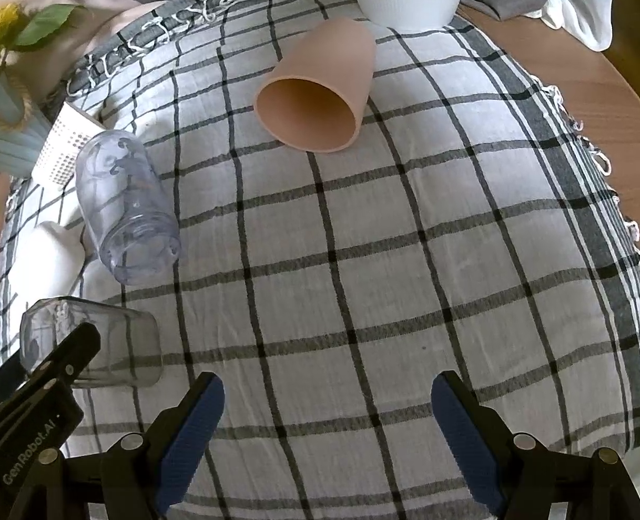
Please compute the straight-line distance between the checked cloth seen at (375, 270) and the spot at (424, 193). It's about 64 mm.
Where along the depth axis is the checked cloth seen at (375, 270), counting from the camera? Somewhere near 201 mm.
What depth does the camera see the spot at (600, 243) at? It's 174 mm away.
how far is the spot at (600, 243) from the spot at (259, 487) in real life Just about 297 mm.
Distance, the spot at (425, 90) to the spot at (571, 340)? roughly 225 mm
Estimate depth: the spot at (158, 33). About 341 mm.
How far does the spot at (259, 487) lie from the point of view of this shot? Depth: 170 mm.
